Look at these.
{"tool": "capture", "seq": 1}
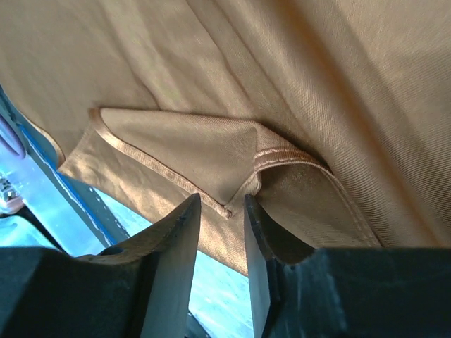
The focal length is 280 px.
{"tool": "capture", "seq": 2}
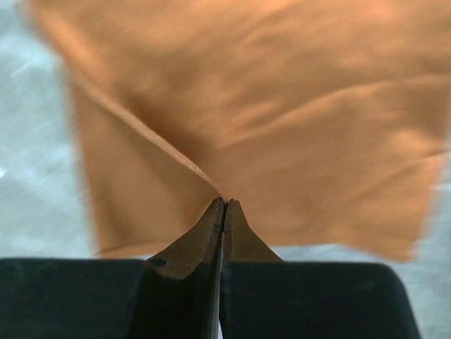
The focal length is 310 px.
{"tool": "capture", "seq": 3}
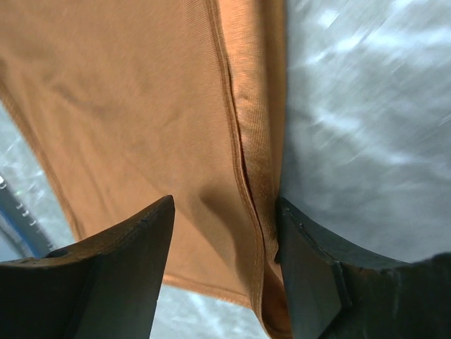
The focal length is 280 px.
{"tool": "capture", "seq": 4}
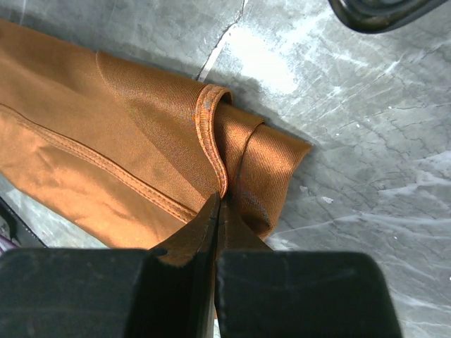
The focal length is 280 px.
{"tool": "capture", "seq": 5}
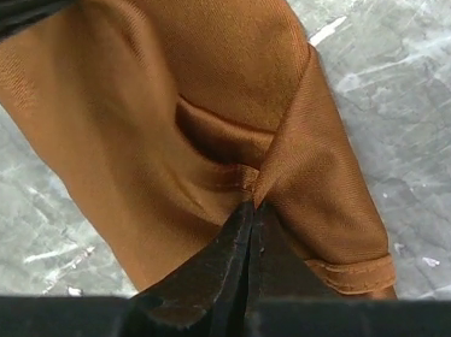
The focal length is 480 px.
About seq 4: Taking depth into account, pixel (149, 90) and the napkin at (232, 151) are 0.05 m apart.
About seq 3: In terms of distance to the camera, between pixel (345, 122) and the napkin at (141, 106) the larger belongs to the napkin at (141, 106).
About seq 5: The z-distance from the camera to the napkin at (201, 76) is 0.15 m.
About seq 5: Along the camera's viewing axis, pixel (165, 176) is 0.16 m out.
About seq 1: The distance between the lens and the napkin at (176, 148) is 0.17 m.
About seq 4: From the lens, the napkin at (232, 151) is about 0.12 m away.
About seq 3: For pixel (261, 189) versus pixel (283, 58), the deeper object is pixel (261, 189).
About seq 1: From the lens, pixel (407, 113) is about 0.09 m away.
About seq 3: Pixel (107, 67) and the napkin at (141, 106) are 0.03 m apart.
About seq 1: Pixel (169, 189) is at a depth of 0.21 m.
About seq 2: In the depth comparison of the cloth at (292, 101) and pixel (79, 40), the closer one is pixel (79, 40).
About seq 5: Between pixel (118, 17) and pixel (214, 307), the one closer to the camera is pixel (214, 307).
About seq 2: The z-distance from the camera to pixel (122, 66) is 0.17 m.
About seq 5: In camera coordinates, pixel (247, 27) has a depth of 0.14 m.
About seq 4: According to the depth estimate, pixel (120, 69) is 0.13 m from the camera.
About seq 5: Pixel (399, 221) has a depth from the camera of 0.15 m.
